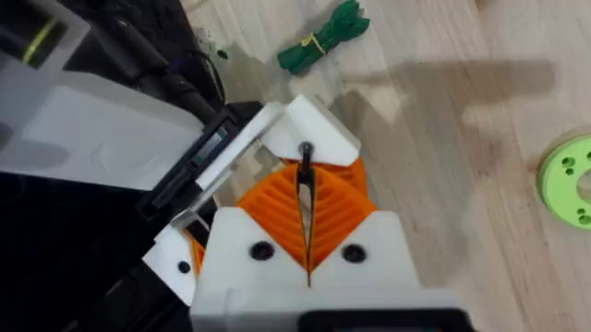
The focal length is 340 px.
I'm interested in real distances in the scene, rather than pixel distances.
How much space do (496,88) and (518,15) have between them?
6.6 cm

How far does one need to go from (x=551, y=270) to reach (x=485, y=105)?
18.7 cm

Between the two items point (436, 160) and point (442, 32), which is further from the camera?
point (436, 160)

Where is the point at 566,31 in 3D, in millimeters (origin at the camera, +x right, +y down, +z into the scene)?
(236, -114, 298)

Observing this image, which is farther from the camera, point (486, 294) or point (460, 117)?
point (486, 294)

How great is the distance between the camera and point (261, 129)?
19.8 centimetres

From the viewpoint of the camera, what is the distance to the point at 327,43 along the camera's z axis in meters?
0.35

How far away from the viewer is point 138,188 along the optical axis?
0.21 meters

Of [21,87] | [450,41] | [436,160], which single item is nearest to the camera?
[21,87]

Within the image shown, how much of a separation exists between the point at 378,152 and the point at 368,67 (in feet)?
0.30

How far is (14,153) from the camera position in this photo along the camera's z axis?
0.493ft

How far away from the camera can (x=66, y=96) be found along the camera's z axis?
0.482 feet

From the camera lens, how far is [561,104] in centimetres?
31.2

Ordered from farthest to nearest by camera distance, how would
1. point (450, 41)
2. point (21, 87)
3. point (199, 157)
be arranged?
point (450, 41) → point (199, 157) → point (21, 87)

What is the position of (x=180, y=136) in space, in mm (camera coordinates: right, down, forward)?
(-69, -14, 195)

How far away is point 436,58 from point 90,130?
0.997 ft

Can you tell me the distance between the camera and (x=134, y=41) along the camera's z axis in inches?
8.94

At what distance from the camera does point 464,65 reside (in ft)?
1.07

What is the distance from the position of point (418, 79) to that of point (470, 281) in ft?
0.76

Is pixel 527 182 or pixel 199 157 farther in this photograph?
pixel 527 182

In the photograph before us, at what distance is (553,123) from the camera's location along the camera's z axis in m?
0.32

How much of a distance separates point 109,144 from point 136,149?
0.01m

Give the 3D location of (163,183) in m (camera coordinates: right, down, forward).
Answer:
(-0.086, 0.015, 0.214)
